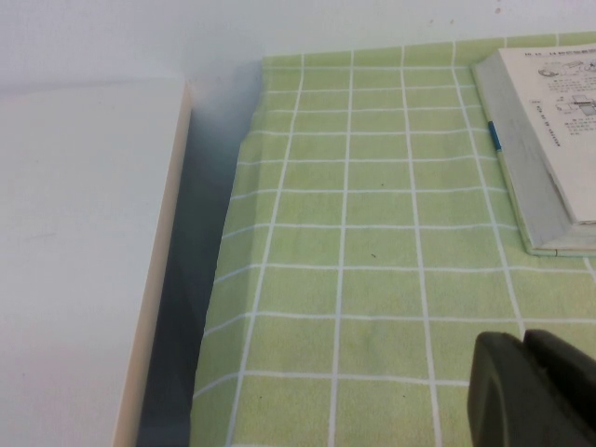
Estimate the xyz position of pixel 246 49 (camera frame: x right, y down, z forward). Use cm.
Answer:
(-4.9, -18.3, 56.9)

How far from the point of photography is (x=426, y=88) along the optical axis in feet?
1.749

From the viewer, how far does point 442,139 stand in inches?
18.15

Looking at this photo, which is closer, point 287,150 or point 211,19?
point 287,150

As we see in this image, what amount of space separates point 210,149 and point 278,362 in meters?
0.392

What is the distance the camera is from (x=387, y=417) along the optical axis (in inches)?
10.72

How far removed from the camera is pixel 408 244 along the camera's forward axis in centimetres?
36.6

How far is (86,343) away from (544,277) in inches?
10.75

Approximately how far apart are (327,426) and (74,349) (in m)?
0.158

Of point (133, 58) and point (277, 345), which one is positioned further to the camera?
point (133, 58)

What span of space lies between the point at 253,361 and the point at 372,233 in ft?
0.410

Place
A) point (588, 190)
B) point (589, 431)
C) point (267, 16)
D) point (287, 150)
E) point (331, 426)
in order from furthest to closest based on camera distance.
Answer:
point (267, 16), point (287, 150), point (588, 190), point (331, 426), point (589, 431)

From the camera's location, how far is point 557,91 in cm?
46.8

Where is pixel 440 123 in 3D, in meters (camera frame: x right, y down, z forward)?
(0.125, -0.092, 0.481)

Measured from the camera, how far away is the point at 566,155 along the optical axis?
0.391 m

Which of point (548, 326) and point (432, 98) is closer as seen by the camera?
point (548, 326)

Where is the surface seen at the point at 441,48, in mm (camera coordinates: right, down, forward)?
(146, -182, 564)

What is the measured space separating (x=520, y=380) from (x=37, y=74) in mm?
612

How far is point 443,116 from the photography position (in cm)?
48.9

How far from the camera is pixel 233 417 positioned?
0.280 m

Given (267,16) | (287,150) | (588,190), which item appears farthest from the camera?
(267,16)

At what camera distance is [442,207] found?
0.393m

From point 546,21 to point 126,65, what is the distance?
0.419 metres
